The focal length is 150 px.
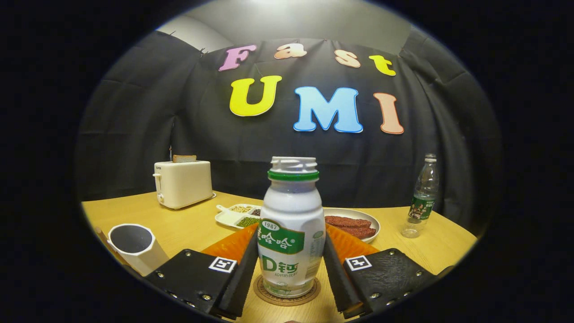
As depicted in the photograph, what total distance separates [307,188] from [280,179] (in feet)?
0.068

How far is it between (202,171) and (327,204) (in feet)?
1.791

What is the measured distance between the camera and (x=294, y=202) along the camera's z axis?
0.314ft

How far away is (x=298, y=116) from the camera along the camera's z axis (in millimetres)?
637

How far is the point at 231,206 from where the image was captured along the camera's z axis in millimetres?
437

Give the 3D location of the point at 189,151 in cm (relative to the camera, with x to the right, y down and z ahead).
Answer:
(-59.7, -11.0, 73.7)

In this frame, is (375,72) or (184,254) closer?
(184,254)

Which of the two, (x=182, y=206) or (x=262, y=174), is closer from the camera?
(x=182, y=206)

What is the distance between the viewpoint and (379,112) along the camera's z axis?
0.577 metres

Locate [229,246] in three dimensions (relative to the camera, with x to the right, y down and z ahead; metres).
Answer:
(-0.045, 0.070, 0.091)

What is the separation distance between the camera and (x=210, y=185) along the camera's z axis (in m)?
0.520

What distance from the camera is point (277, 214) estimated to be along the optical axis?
0.095 metres

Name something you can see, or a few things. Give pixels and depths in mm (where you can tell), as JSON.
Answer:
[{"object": "clear water bottle", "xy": [421, 197]}, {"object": "cream toaster", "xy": [182, 182], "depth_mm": 386}, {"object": "bench", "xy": [188, 224], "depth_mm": 278}, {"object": "white plate", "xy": [359, 216]}, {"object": "orange mat", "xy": [229, 246], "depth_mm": 91}, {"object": "white divided dish", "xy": [235, 214], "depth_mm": 353}]

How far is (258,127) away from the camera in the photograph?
0.667 m

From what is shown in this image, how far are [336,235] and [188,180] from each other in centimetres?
48.2

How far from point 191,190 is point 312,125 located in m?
0.577

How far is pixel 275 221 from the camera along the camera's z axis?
0.093 meters
